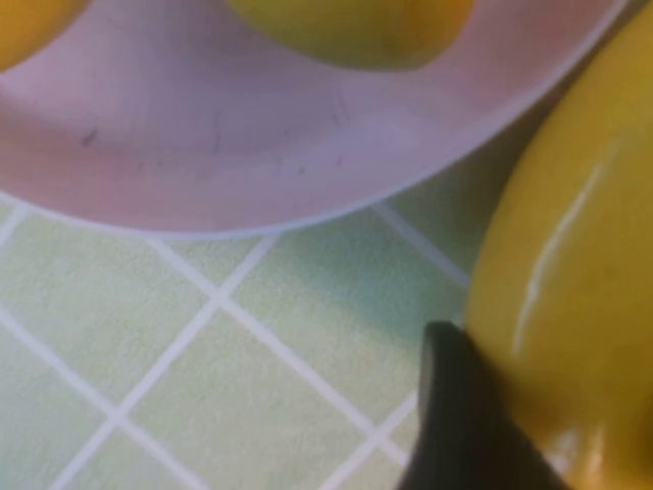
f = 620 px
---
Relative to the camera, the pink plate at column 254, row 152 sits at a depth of 14.8 cm.
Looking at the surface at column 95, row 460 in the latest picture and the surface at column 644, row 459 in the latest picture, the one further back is the surface at column 95, row 460 in the latest picture.
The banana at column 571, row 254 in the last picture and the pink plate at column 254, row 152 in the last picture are 8.0 cm apart.
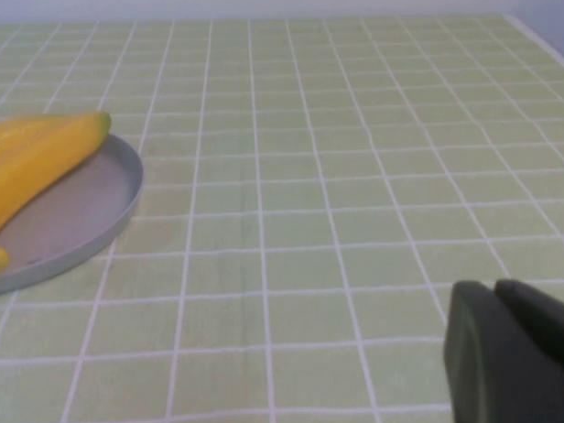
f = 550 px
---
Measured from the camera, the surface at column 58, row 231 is 39.8 cm away.
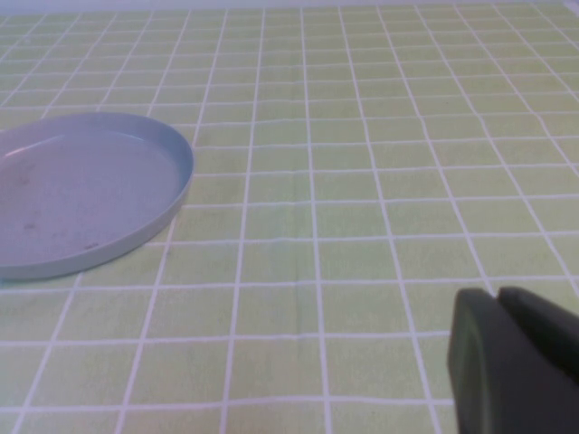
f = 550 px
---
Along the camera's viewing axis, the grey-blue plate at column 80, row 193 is 43.1 cm out.
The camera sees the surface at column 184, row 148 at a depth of 46.4 cm.
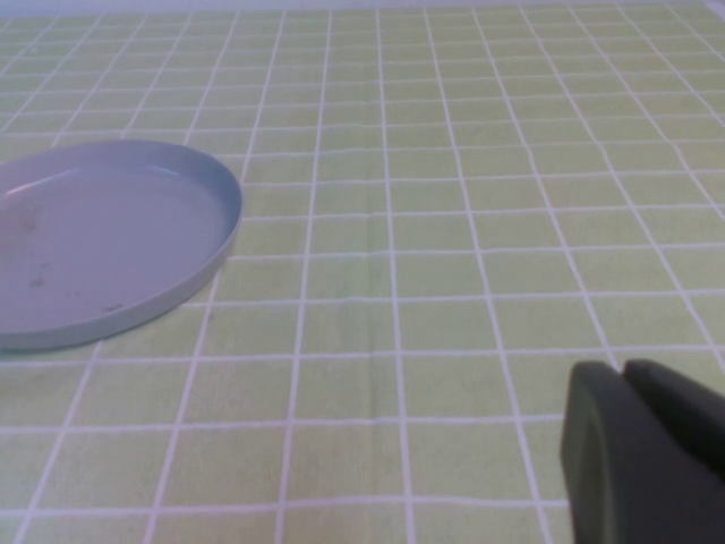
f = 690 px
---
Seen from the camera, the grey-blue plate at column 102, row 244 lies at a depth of 42.8 cm.
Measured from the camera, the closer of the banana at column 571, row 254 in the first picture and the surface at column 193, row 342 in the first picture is the banana at column 571, row 254 in the first picture.
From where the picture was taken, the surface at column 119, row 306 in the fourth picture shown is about 38.1 cm away.
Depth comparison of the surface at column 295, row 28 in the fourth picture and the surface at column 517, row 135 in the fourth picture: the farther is the surface at column 295, row 28 in the fourth picture.
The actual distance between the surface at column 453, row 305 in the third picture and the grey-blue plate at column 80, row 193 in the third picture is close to 28.9 cm.
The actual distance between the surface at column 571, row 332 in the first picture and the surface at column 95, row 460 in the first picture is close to 13.5 cm.
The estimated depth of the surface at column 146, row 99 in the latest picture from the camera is 59.6 cm.
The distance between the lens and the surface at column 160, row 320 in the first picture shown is 16.5 cm.
